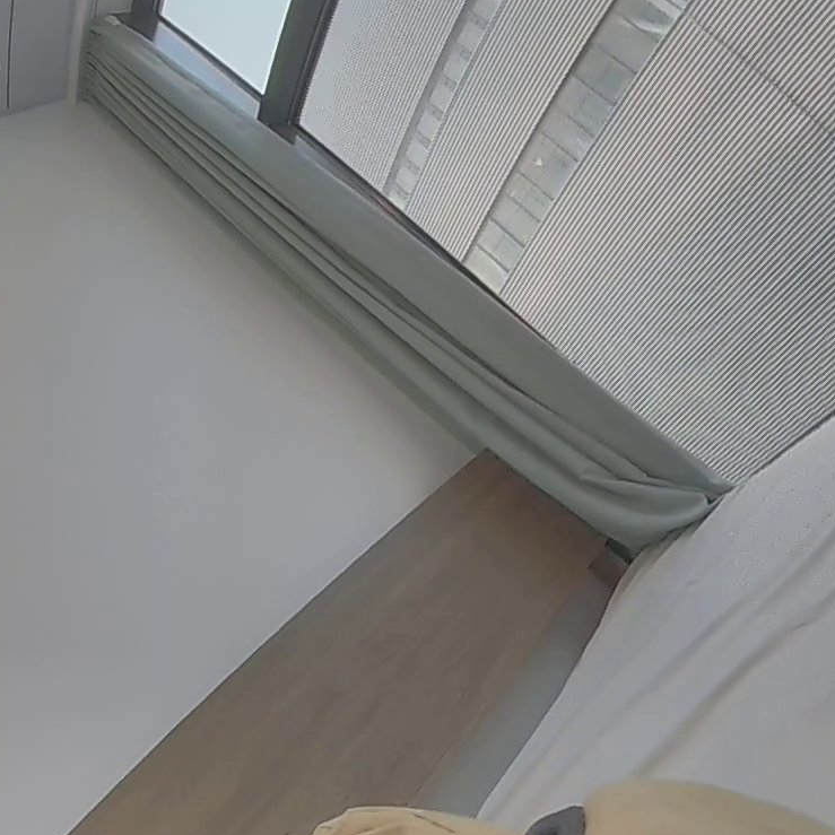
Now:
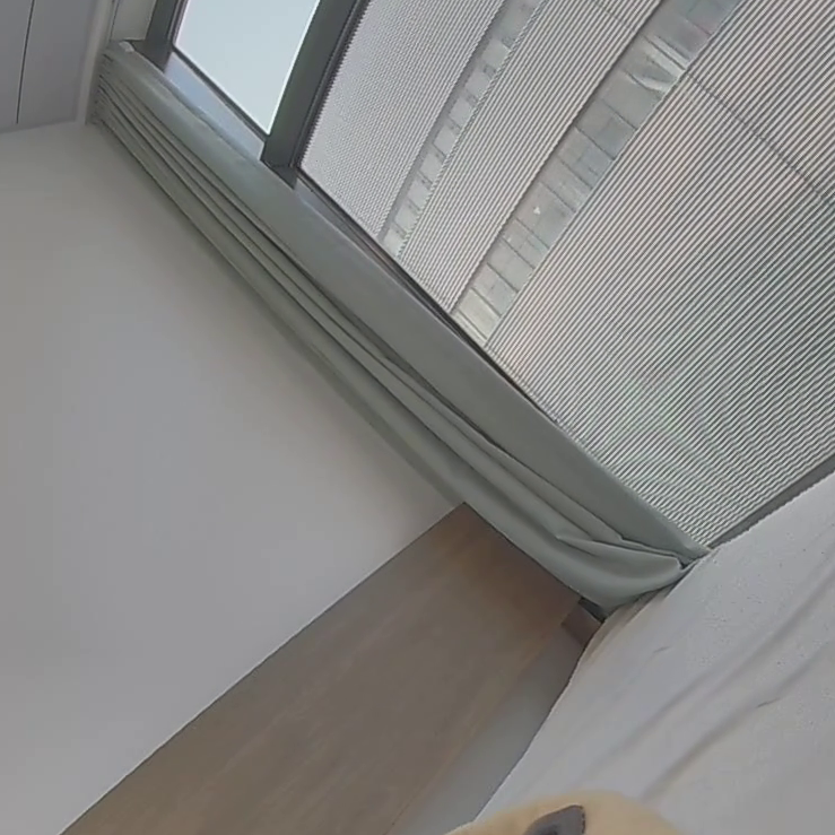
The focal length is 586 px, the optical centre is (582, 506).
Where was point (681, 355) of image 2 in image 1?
[697, 293]
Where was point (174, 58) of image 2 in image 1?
[162, 27]
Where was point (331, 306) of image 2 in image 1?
[340, 264]
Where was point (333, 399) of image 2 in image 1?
[347, 358]
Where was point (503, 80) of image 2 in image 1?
[496, 31]
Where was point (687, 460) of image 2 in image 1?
[707, 399]
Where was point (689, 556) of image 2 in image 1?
[716, 491]
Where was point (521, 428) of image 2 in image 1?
[538, 375]
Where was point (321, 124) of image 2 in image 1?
[316, 81]
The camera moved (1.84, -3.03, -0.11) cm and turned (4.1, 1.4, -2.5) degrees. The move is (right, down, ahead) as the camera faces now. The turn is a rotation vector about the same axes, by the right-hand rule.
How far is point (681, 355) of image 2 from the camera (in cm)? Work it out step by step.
In image 1: (697, 293)
Lens distortion: too large to triangulate
Depth ≈ 121.4 cm
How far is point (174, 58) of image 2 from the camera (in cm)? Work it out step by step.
In image 1: (162, 27)
Lens distortion: too large to triangulate
Depth ≈ 148.4 cm
